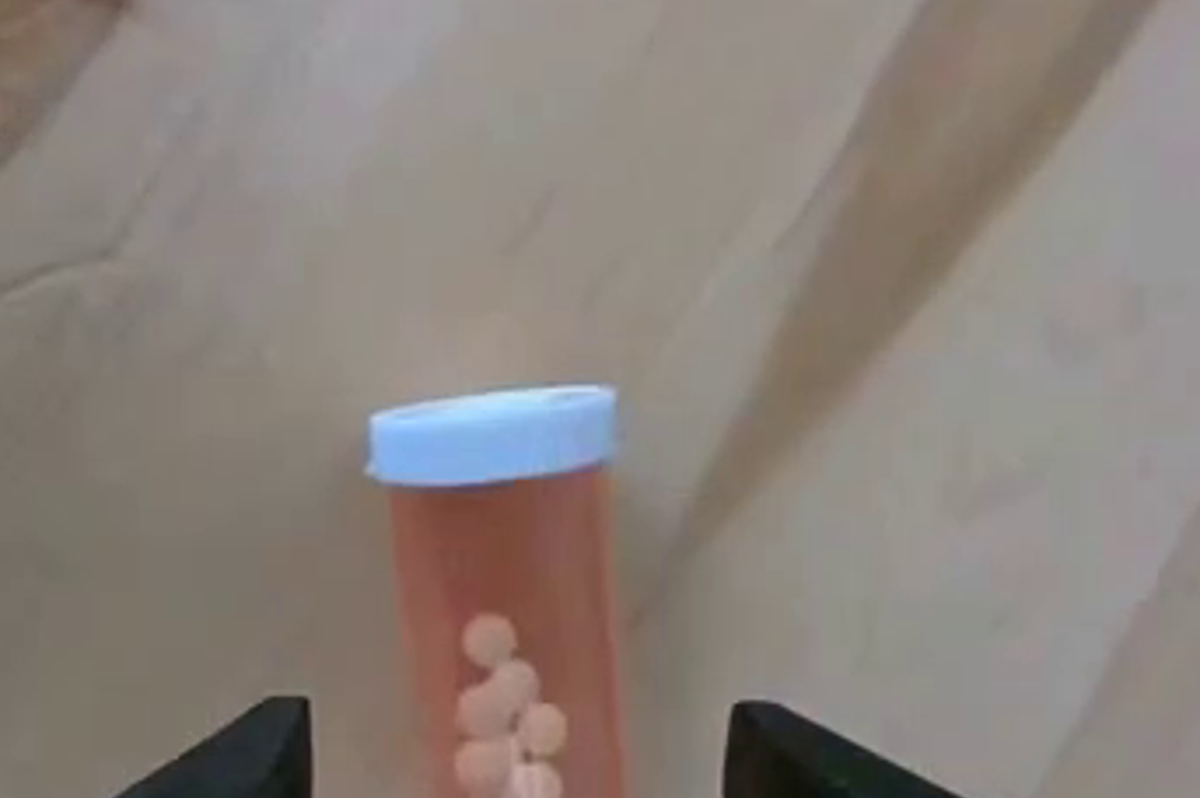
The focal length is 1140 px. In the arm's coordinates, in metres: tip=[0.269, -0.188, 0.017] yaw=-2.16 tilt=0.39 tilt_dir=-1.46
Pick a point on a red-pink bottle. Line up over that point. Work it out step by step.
Red-pink bottle: pixel (512, 733)
Spot straight below the gripper: (495, 724)
Error right in the picture ≈ 0.002 m
Error up in the picture ≈ -0.002 m
Picture right, in the arm's axes = (cos(yaw), sin(yaw)) = (cos(-2.16), sin(-2.16)) = (-0.556, -0.831)
Picture up, in the arm's axes = (-sin(yaw), cos(yaw)) = (0.831, -0.556)
Move = error right * picture right + error up * picture up = 0.002 * (-0.556, -0.831) + (-0.002) * (0.831, -0.556) = (-0.003, -0.001) m
Target = tip + move = (0.269, -0.188) + (-0.003, -0.001) = (0.266, -0.189) m
Length of the move = sqrt((-0.003)^2 + (-0.001)^2) = 0.003 m
Lined up before moving (within 0.02 m)? 0.003 < 0.02, so yes
